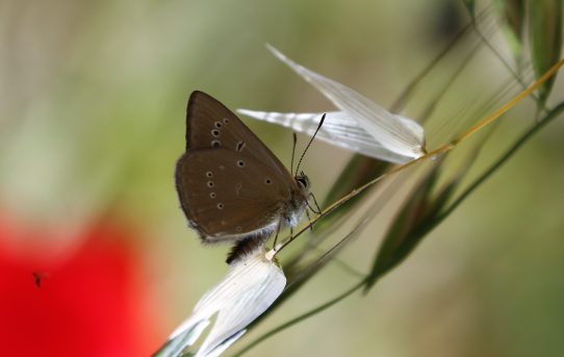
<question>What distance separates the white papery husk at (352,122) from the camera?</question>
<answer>10.8 cm.</answer>
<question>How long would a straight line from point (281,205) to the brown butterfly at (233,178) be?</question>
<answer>0.7 cm.</answer>
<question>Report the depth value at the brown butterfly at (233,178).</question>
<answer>11.6 cm.</answer>
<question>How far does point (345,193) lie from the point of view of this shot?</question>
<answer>10.7 cm.</answer>
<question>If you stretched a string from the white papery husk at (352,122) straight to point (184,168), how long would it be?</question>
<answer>2.0 cm.</answer>
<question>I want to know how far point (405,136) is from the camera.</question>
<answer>10.3 cm.</answer>
